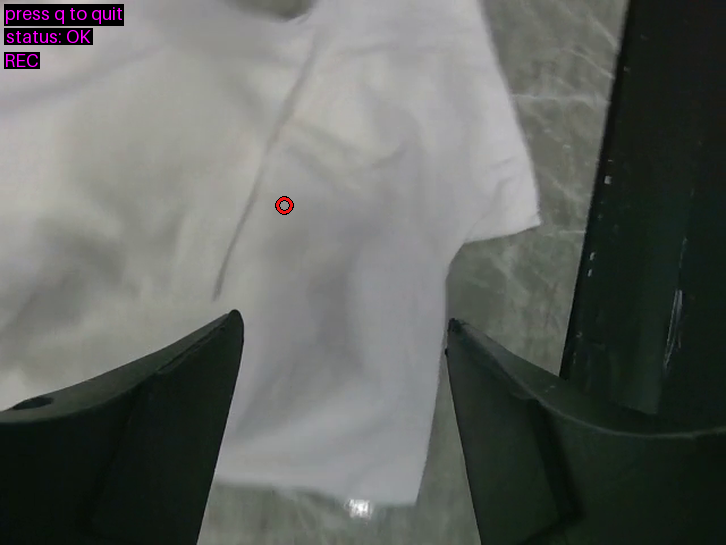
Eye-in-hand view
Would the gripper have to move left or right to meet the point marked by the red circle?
Left
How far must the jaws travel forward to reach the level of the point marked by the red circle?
117 mm
